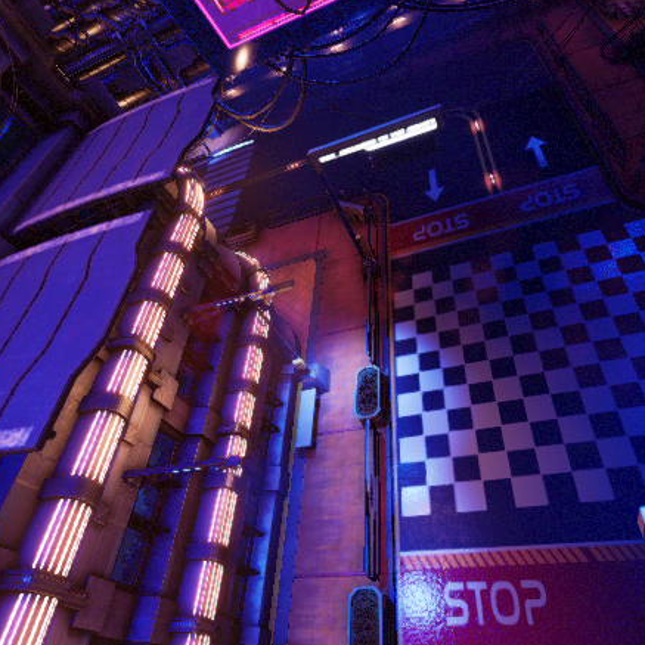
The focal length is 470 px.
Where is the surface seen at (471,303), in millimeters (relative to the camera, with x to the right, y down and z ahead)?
(6435, -867, 20017)

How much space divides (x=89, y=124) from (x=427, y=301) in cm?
1453

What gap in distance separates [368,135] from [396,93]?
20045mm

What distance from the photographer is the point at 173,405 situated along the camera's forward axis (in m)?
14.2

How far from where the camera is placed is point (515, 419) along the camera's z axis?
53.4 ft

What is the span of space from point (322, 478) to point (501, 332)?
894cm

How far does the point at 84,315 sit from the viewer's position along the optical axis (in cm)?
648

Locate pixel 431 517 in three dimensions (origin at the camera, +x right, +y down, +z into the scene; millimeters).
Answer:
(3598, 6309, 15592)

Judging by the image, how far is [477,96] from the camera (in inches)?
1166

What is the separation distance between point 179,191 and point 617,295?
16374mm

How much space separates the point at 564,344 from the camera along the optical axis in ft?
56.2

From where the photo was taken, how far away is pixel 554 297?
18.5 meters

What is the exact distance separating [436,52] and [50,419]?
39.1 meters

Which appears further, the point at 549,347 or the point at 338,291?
the point at 338,291

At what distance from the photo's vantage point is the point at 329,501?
17229 mm

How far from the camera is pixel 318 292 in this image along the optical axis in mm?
24211

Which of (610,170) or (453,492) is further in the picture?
(610,170)

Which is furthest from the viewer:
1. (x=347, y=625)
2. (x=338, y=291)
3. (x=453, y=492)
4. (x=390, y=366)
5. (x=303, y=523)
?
(x=338, y=291)

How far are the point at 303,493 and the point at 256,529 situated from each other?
2.26m

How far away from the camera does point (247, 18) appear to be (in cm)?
1517

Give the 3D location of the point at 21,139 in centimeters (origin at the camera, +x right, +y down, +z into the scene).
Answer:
(-727, -446, 1152)

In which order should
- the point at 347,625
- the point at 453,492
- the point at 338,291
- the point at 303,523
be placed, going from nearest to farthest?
the point at 347,625
the point at 453,492
the point at 303,523
the point at 338,291

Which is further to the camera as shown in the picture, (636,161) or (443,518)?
(636,161)
